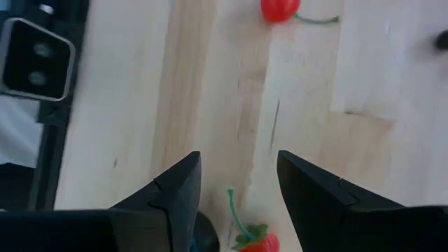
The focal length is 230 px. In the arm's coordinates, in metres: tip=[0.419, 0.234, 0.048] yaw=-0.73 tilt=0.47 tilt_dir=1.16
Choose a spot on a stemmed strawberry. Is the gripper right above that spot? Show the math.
Stemmed strawberry: at (255, 240)
Going straight down, the gripper lands at: (249, 158)
Gap right in the image ≈ 0.005 m
Gap up in the image ≈ -0.051 m
Image right, in the arm's axes = (cos(yaw), sin(yaw)) = (cos(-0.73), sin(-0.73)) = (0.745, -0.667)
Image up, in the arm's axes = (-sin(yaw), cos(yaw)) = (0.667, 0.745)
Move = gap right × image right + gap up × image up = 0.005 × (0.745, -0.667) + (-0.051) × (0.667, 0.745) = (-0.030, -0.041) m
New position = tip + move = (0.419, 0.234) + (-0.030, -0.041) = (0.389, 0.193) m
Distance to move = √((-0.030)² + (-0.041)²) = 0.051 m
Lined up (within 0.02 m)? 0.051 ≥ 0.02, so no
